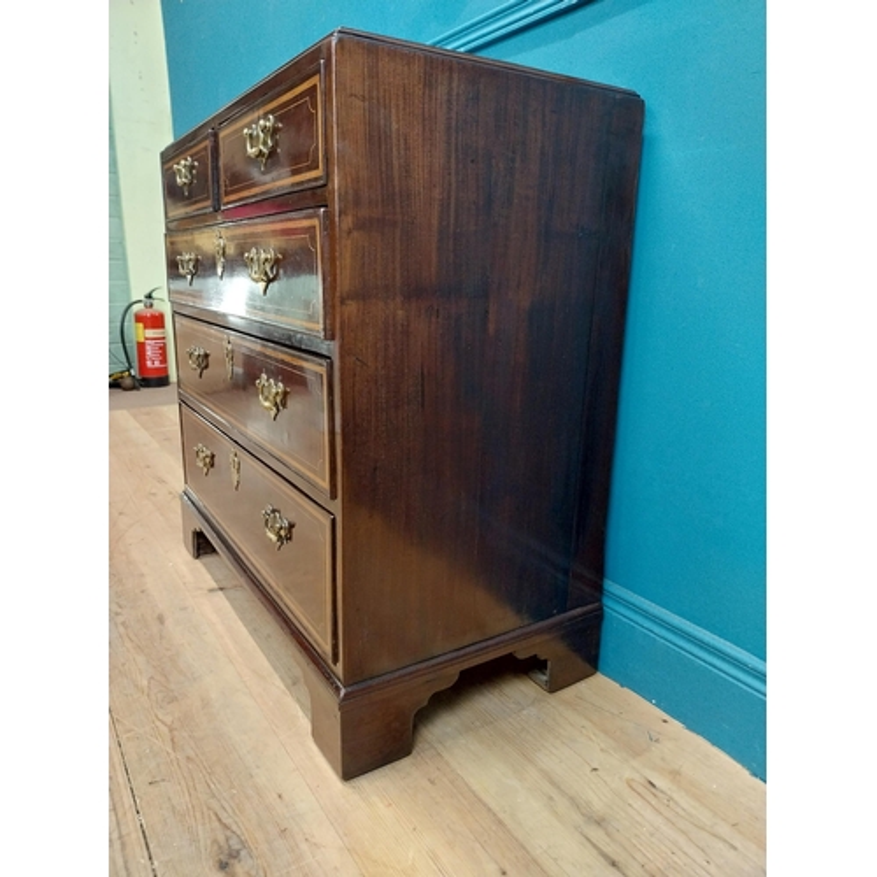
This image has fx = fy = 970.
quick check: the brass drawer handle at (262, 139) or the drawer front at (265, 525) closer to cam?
the brass drawer handle
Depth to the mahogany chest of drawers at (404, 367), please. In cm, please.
121.2 centimeters
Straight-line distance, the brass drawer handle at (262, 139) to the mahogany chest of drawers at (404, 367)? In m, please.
0.351 meters
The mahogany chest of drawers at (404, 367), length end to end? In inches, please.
37.2 inches
